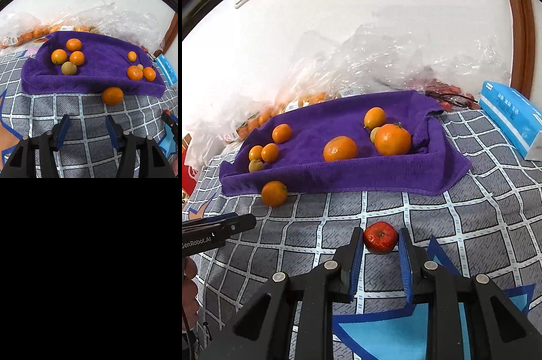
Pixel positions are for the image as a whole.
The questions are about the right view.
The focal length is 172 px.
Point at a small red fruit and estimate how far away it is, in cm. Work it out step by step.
Location: (380, 237)
Opposite edges: (370, 252), (390, 224)
Size in the image = sqrt((390 - 370)^2 + (252 - 224)^2) = 34 px
Actual size: about 2.3 cm
Depth = focal length * actual size / size in the image = 172 * 2.3 / 34 = 11.6 cm
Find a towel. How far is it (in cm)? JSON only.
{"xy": [349, 178], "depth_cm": 17.5}
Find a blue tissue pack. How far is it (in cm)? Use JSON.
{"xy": [519, 122], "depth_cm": 16.8}
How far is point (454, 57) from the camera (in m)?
0.30
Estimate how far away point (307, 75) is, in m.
0.33
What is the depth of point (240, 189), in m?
0.20
